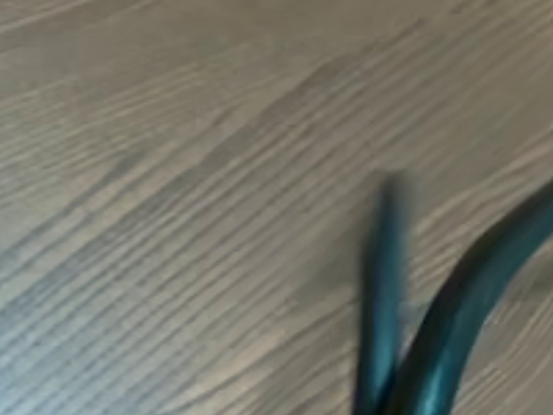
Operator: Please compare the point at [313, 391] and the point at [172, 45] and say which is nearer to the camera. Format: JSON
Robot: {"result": "point at [313, 391]"}
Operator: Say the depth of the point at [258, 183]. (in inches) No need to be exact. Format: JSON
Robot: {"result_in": 20}
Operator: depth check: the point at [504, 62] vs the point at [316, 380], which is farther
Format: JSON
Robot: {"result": "point at [504, 62]"}
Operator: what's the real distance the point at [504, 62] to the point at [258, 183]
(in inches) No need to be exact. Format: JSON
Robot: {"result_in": 10}
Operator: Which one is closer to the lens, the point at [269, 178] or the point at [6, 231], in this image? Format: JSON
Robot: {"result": "point at [6, 231]"}
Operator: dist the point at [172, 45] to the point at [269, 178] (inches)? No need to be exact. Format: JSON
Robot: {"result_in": 4}
